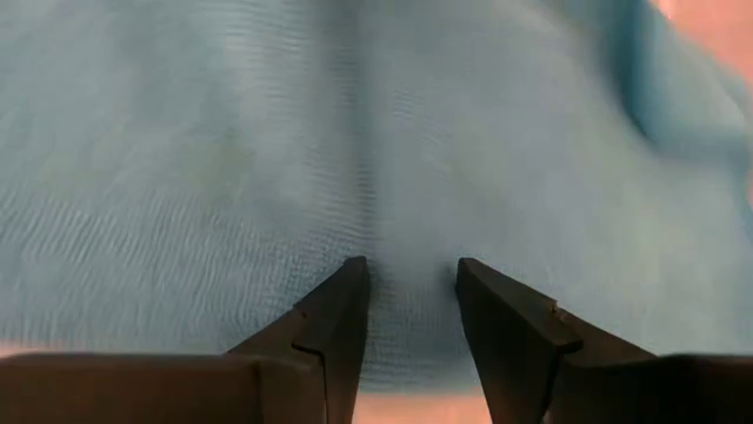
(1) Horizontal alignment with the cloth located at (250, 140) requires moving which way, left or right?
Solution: Left.
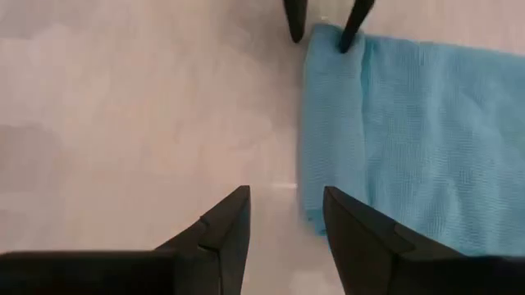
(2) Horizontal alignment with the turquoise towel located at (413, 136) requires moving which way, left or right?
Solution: Right.
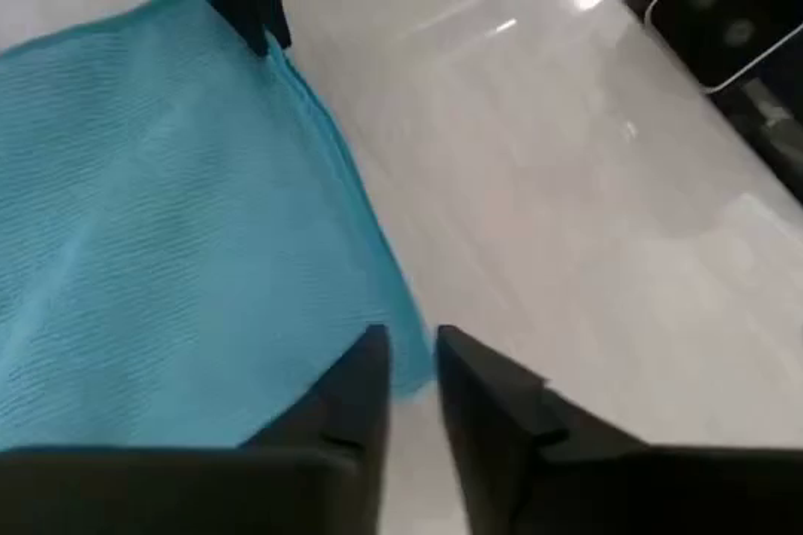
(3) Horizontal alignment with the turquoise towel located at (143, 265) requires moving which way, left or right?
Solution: Left.
